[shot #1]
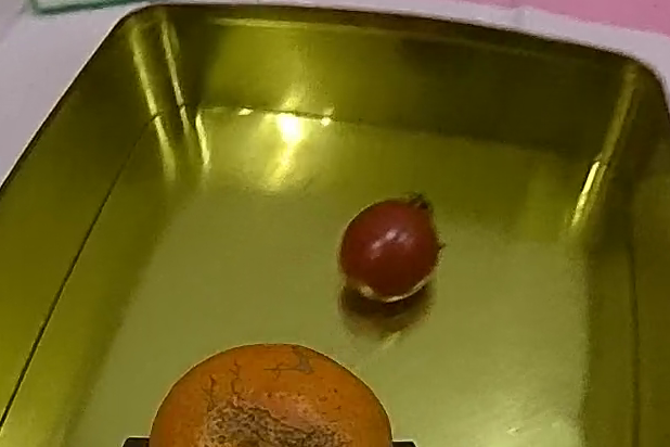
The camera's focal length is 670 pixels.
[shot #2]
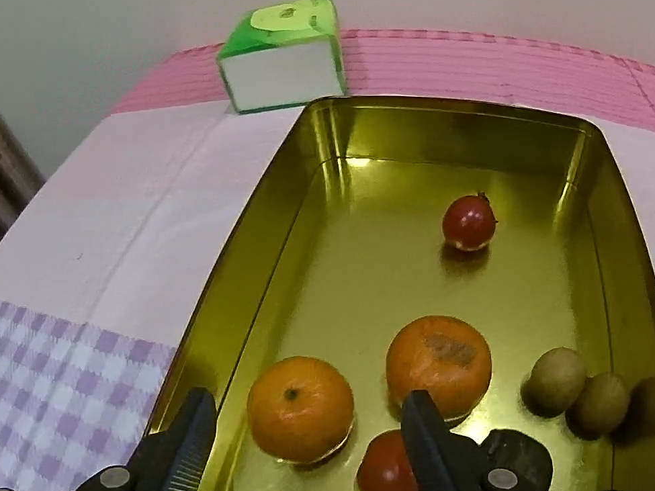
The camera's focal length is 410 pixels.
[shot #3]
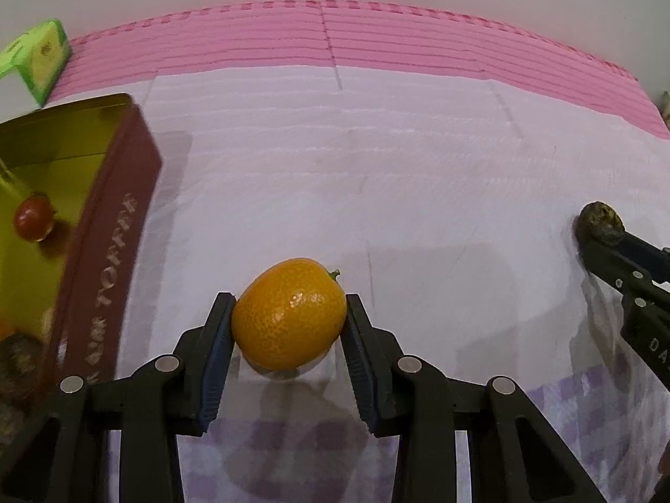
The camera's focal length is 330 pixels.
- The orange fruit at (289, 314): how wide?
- 3.9 cm
